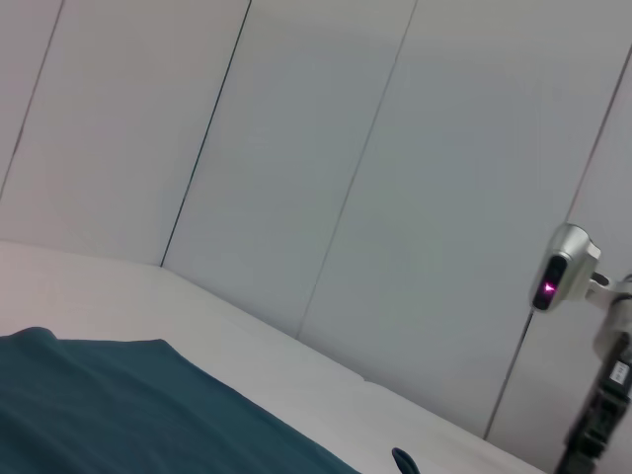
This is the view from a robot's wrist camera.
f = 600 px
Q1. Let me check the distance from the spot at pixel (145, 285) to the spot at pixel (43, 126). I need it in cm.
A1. 31.6

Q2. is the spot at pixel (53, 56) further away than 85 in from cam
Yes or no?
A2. no

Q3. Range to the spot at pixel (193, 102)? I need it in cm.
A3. 122.2

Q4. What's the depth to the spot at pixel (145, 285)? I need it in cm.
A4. 108.8

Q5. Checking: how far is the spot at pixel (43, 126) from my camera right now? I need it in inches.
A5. 39.3

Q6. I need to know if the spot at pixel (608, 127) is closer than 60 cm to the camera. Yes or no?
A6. no

